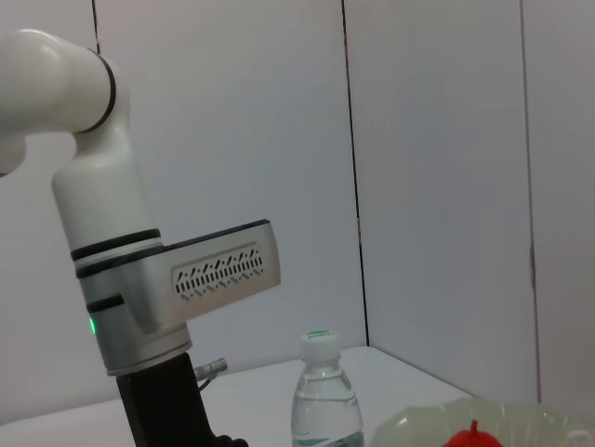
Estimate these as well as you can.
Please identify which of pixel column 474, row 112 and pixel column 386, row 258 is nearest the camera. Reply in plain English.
That's pixel column 474, row 112.
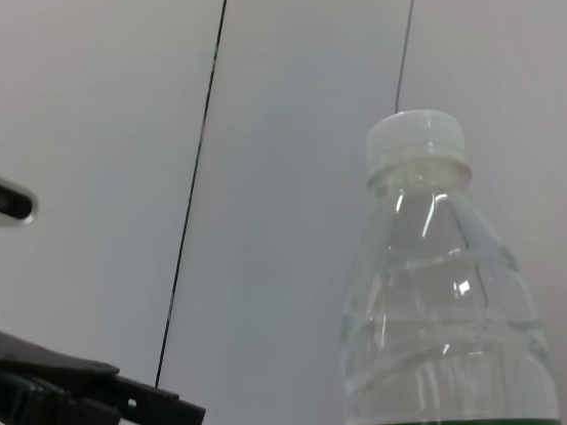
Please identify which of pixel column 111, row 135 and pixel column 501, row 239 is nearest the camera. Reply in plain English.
That's pixel column 501, row 239.
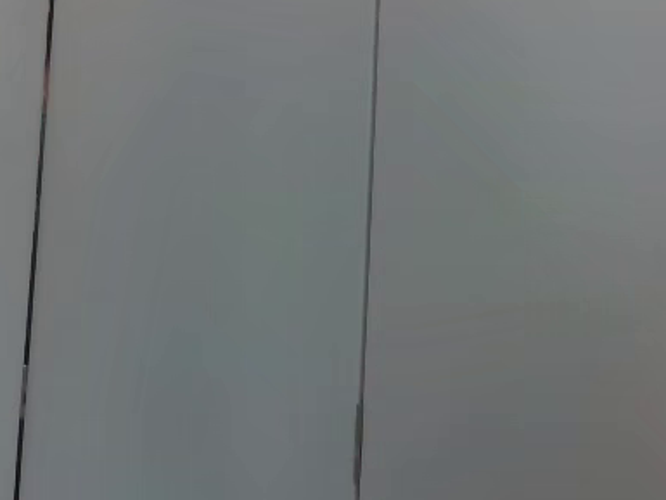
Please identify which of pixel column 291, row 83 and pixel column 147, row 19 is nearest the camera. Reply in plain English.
That's pixel column 291, row 83.
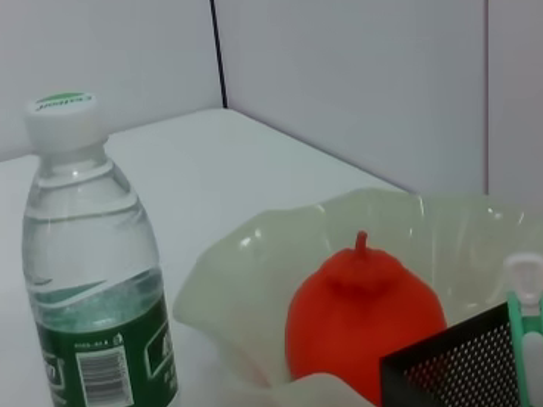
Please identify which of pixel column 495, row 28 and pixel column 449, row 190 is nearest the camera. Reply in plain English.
That's pixel column 495, row 28.
